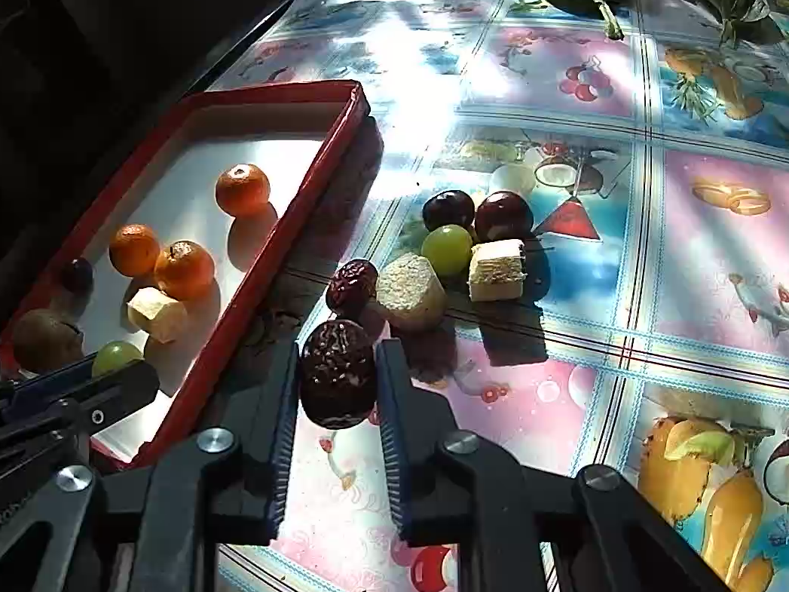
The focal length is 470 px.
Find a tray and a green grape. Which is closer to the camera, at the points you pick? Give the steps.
Tray: pixel (295, 130), depth: about 35.3 cm
Green grape: pixel (445, 246), depth: about 21.3 cm
Depths: 21.3 < 35.3
Closer: green grape
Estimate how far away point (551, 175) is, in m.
0.240
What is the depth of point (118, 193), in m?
0.368
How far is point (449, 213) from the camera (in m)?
0.225
